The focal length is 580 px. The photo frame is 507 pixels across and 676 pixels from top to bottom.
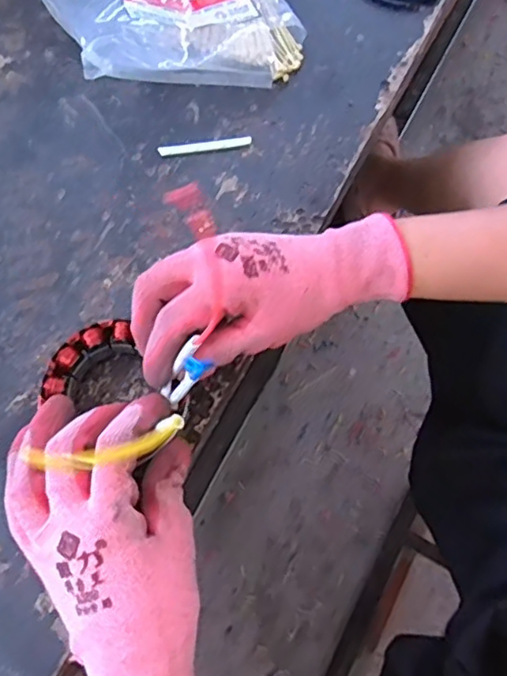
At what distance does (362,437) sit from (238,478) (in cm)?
20.1

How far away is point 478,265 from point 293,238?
107mm

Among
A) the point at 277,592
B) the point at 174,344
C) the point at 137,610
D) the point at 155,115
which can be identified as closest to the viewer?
the point at 137,610

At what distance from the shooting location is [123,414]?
314 millimetres

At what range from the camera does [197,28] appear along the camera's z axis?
458mm

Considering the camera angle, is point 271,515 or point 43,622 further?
point 271,515

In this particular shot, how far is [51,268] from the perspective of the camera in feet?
1.35

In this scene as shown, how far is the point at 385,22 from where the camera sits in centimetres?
49.1

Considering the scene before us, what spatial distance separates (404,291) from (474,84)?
1.02 meters

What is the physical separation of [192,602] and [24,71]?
1.385 ft

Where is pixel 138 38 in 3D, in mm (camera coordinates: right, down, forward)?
(-87, -227, 401)

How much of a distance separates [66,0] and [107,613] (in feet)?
1.52

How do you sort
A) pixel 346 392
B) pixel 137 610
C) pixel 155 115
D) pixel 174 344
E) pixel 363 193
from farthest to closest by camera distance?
pixel 346 392
pixel 363 193
pixel 155 115
pixel 174 344
pixel 137 610

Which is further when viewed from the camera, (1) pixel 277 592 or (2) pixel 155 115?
(1) pixel 277 592

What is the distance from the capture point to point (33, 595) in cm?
34.9

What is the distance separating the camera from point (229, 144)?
1.450 feet

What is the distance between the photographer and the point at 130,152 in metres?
0.44

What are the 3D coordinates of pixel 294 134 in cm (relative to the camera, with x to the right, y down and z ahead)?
(3.3, -16.7, 44.8)

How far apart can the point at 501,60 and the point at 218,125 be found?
99.6cm

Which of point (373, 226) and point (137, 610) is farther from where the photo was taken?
point (373, 226)

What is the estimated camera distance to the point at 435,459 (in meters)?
0.53

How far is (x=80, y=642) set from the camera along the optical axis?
30.8 centimetres

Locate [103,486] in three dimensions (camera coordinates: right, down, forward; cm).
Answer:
(-7.3, 6.7, 29.9)
